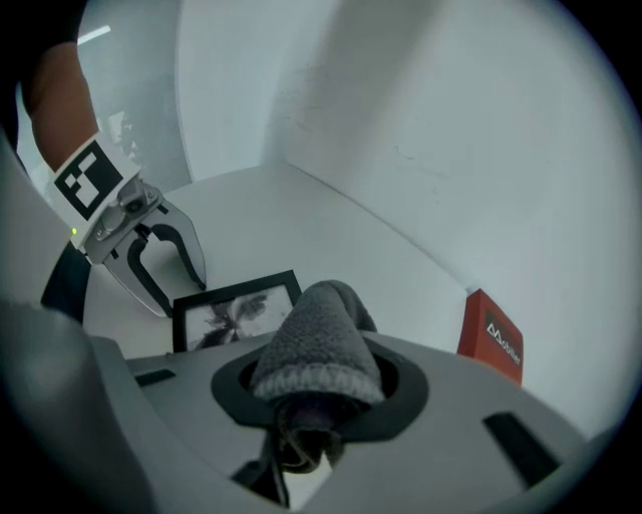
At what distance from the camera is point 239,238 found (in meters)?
0.228

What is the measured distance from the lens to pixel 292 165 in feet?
1.553

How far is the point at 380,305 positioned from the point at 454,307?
0.152m

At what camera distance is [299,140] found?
39.7 cm

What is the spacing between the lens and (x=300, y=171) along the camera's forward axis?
449mm

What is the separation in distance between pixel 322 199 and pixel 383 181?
5.63 inches

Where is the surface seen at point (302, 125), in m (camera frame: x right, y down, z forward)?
(-0.058, -0.372, 0.361)

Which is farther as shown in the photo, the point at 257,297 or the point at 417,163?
the point at 417,163

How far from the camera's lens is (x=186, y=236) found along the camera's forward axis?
138 millimetres

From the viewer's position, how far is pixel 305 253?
0.752 ft

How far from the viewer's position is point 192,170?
3.075ft

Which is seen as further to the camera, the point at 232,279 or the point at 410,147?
the point at 410,147

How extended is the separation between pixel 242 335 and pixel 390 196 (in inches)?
13.54

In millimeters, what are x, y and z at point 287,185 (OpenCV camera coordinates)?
(-92, -180, 371)

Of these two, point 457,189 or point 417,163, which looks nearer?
point 457,189

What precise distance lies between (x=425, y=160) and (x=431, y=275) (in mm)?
208

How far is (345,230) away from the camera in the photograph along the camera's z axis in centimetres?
28.2
